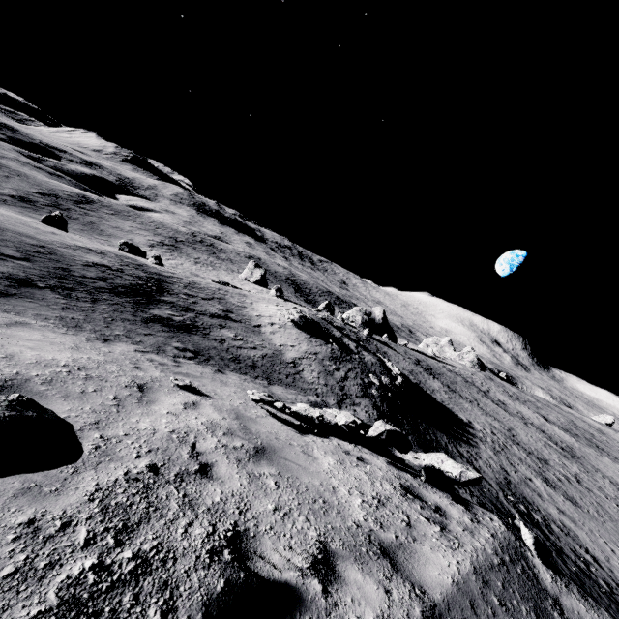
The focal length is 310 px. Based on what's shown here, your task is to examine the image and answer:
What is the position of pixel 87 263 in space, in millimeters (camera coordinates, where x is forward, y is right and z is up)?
(16719, -11990, 2482)

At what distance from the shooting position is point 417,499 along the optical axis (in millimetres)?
5949

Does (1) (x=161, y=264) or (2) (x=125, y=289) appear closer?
(2) (x=125, y=289)

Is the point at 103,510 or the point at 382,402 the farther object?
the point at 382,402

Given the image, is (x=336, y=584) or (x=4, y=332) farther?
(x=4, y=332)

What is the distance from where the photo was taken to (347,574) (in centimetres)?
354

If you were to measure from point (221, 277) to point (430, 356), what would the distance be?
53820 mm

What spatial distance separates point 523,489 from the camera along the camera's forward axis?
2312 cm

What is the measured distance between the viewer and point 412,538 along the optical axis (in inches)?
184

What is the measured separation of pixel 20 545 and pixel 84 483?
0.90m

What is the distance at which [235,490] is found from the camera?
4301mm

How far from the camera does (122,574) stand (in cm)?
263

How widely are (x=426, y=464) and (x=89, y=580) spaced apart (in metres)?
7.66

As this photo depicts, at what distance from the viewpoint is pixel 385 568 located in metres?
3.91

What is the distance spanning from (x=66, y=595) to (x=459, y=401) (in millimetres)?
45648

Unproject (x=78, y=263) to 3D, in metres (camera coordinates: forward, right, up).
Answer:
(15.99, -11.92, 2.37)

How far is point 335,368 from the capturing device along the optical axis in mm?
23656

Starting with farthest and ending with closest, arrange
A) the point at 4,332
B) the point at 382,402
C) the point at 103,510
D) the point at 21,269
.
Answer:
the point at 382,402 > the point at 21,269 > the point at 4,332 > the point at 103,510

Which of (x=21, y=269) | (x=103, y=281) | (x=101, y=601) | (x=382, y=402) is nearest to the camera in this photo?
(x=101, y=601)

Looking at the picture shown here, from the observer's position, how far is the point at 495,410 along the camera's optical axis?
155 ft

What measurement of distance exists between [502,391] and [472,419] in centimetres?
4607

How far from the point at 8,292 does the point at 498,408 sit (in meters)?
59.2

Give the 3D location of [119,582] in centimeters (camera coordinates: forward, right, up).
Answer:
(255, -157, -225)
